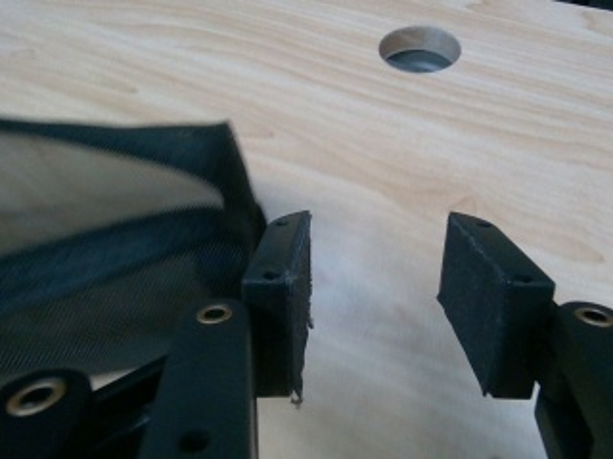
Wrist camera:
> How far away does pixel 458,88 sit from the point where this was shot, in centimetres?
22.7cm.
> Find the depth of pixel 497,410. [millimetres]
135mm.
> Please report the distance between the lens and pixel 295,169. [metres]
0.207m.
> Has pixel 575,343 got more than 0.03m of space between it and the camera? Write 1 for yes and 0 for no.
1
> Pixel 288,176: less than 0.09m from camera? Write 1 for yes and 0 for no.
0
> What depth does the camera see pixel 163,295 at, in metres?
0.155m.
